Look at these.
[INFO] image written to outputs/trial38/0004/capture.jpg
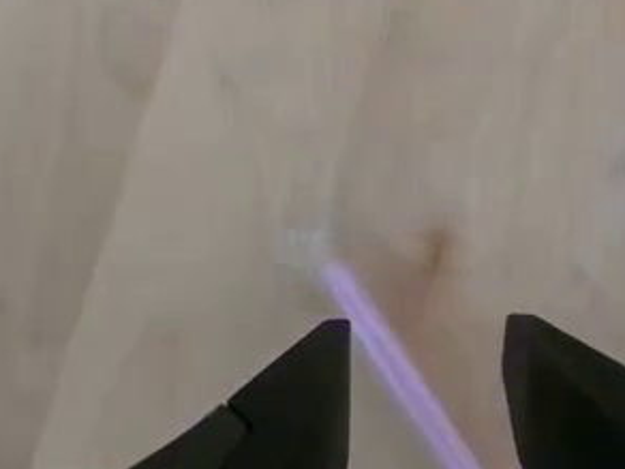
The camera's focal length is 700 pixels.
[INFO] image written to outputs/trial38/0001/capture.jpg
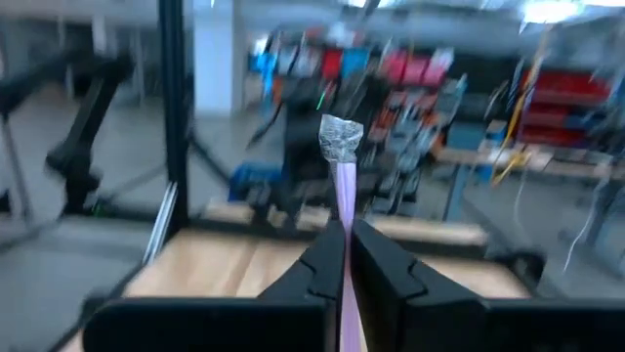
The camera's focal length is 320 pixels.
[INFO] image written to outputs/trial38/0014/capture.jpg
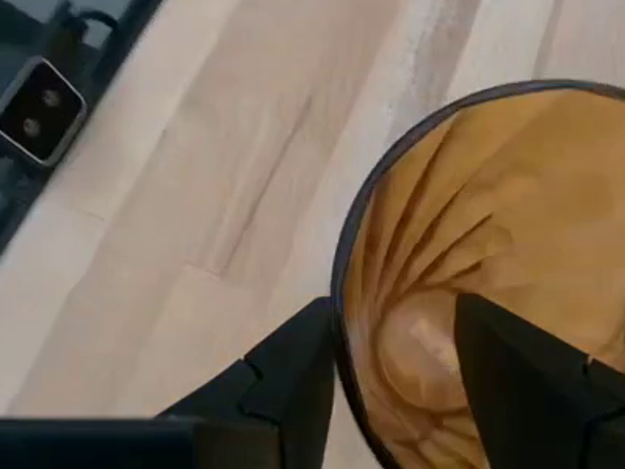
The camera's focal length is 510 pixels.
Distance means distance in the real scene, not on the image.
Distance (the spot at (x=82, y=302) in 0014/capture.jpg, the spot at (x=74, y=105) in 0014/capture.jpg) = 0.10 m
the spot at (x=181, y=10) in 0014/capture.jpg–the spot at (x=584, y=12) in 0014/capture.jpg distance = 0.25 m
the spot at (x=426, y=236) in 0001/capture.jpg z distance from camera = 0.75 m
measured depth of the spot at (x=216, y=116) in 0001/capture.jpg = 5.14 m
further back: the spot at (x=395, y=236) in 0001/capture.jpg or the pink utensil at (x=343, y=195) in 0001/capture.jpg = The spot at (x=395, y=236) in 0001/capture.jpg
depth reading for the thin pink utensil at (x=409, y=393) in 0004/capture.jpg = 0.16 m
